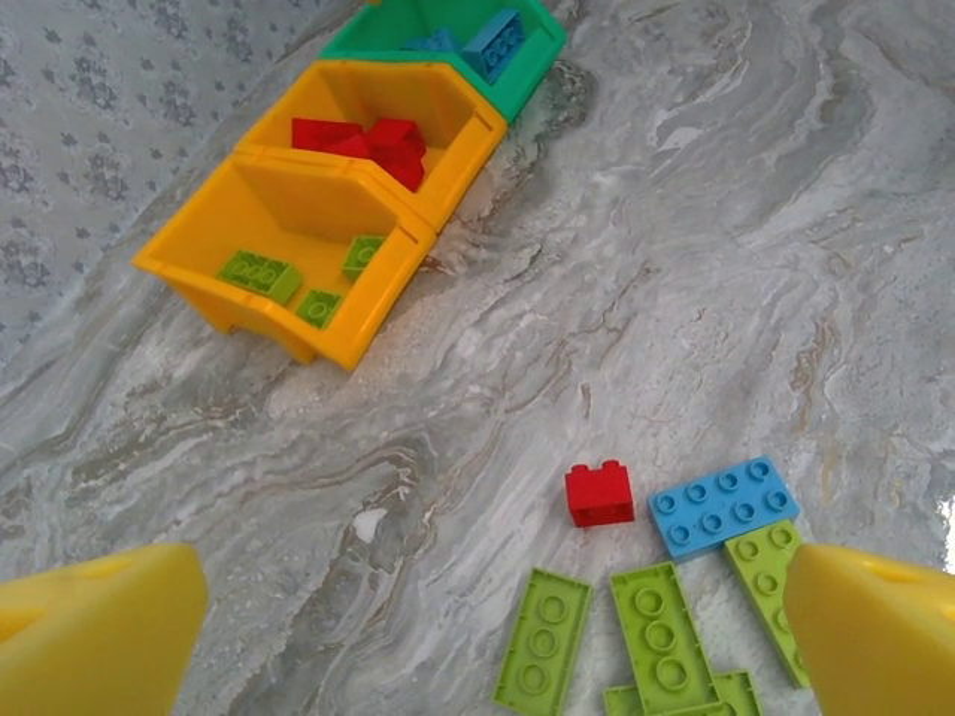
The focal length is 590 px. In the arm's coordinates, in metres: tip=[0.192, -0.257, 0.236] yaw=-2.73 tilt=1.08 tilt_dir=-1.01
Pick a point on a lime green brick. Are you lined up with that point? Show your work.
Lime green brick: at (545, 637)
Spot straight below the gripper: (618, 698)
Offset right in the picture ≈ -0.032 m
Offset up in the picture ≈ 0.027 m
Picture right, in the arm's axes = (cos(yaw), sin(yaw)) = (cos(-2.73), sin(-2.73)) = (-0.916, -0.400)
Picture up, in the arm's axes = (-sin(yaw), cos(yaw)) = (0.400, -0.916)
Move = offset right × picture right + offset up × picture up = -0.032 × (-0.916, -0.400) + 0.027 × (0.400, -0.916) = (0.040, -0.012) m
Goal = tip + move = (0.192, -0.257) + (0.040, -0.012) = (0.232, -0.269) m
Distance to move = √(0.040² + (-0.012)²) = 0.042 m
Lined up (within 0.02 m)? 0.042 ≥ 0.02, so no
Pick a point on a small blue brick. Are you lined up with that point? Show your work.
Small blue brick: at (702, 513)
Spot straight below the gripper: (618, 698)
Offset right in the picture ≈ 0.049 m
Offset up in the picture ≈ 0.078 m
Picture right, in the arm's axes = (cos(yaw), sin(yaw)) = (cos(-2.73), sin(-2.73)) = (-0.916, -0.400)
Picture up, in the arm's axes = (-sin(yaw), cos(yaw)) = (0.400, -0.916)
Move = offset right × picture right + offset up × picture up = 0.049 × (-0.916, -0.400) + 0.078 × (0.400, -0.916) = (-0.014, -0.091) m
Goal = tip + move = (0.192, -0.257) + (-0.014, -0.091) = (0.178, -0.348) m
Distance to move = √((-0.014)² + (-0.091)²) = 0.092 m
Lined up (within 0.02 m)? 0.092 ≥ 0.02, so no
